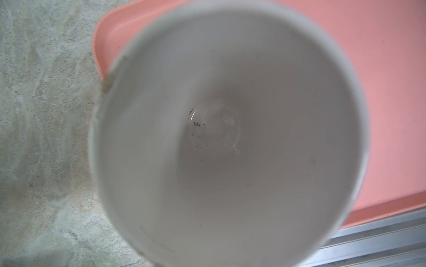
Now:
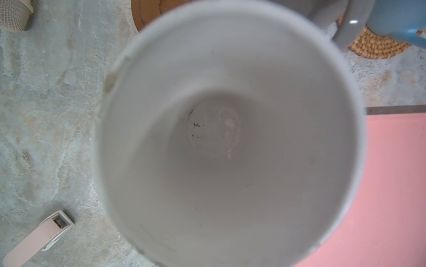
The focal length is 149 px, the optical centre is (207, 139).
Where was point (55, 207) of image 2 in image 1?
out of view
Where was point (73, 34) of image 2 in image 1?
out of view
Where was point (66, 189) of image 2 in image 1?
out of view
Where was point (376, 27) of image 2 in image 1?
out of view
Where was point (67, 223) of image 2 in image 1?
out of view
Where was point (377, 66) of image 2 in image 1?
out of view
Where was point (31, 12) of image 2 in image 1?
out of view
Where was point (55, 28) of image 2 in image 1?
out of view
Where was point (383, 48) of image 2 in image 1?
out of view
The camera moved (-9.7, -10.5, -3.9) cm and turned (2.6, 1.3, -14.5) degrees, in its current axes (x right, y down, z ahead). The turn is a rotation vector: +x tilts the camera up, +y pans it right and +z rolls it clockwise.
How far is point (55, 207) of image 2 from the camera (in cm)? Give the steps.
In image 1: out of view, so can't triangulate
Depth: about 21.1 cm
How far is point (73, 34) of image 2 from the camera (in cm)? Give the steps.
In image 1: out of view, so can't triangulate
Depth: about 19.4 cm
